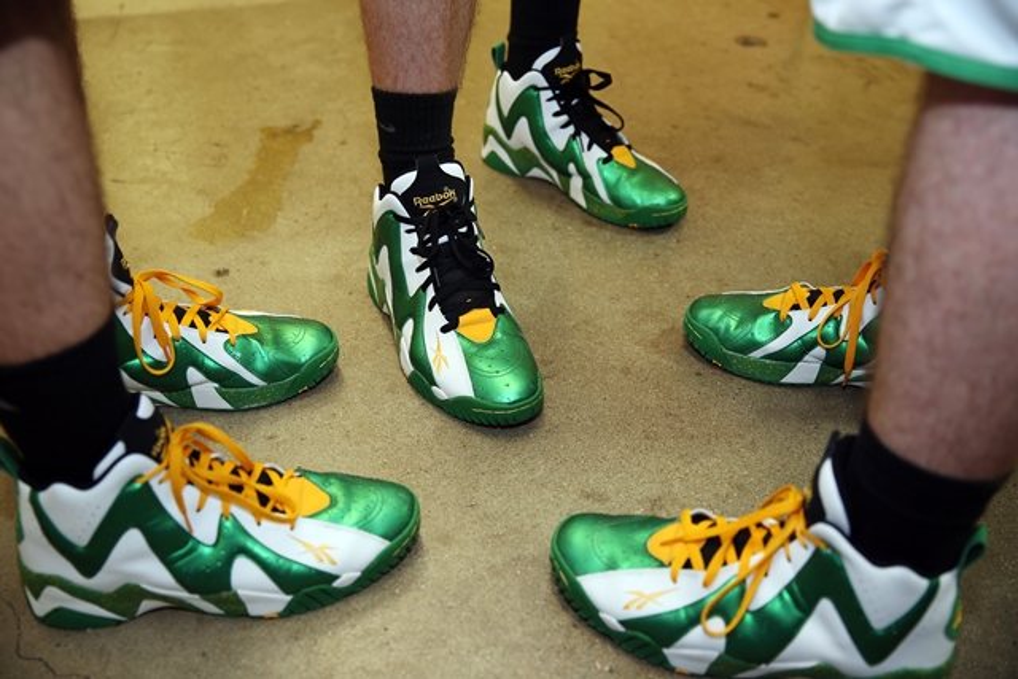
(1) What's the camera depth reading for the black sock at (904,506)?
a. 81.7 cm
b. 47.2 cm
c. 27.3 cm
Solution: a
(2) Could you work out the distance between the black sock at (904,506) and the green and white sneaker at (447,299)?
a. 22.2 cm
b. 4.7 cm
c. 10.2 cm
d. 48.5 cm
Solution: d
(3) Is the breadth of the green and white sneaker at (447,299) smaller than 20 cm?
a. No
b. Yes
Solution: b
